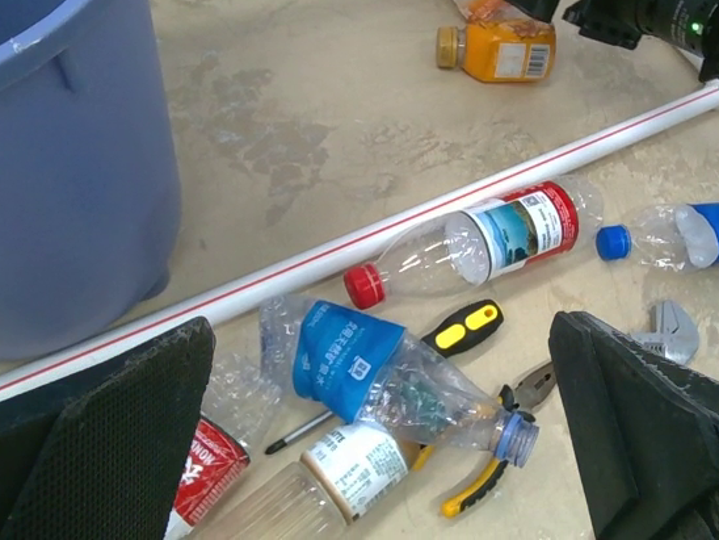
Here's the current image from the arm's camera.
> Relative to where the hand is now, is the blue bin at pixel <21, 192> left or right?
left
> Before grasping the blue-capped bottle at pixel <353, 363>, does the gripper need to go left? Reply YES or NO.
YES
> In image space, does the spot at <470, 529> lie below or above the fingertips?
below
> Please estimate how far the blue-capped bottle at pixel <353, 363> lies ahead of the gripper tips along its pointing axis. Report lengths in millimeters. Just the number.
101
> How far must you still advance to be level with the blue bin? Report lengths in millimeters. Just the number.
79
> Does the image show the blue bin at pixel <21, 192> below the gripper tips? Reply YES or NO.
NO
